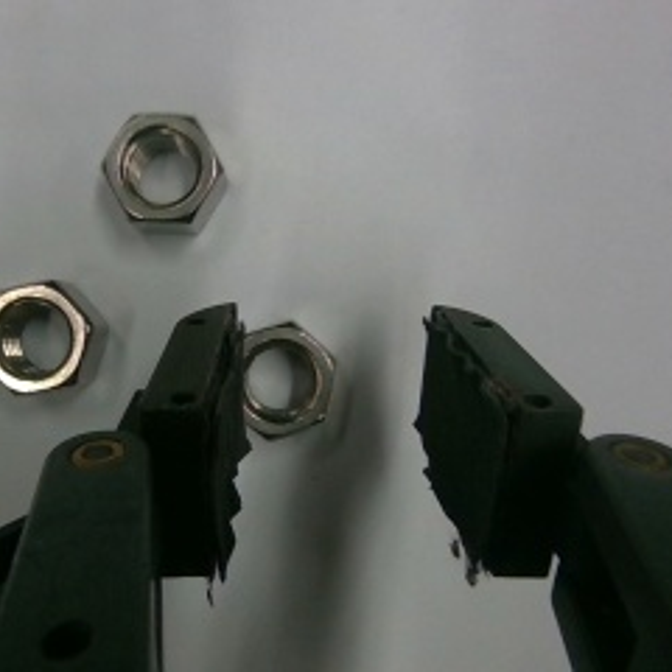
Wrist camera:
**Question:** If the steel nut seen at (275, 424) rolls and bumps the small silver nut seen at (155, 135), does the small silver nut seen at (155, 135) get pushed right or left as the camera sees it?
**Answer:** left

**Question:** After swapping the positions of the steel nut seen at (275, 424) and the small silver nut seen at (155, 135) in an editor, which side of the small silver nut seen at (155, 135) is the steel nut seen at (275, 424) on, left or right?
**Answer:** left

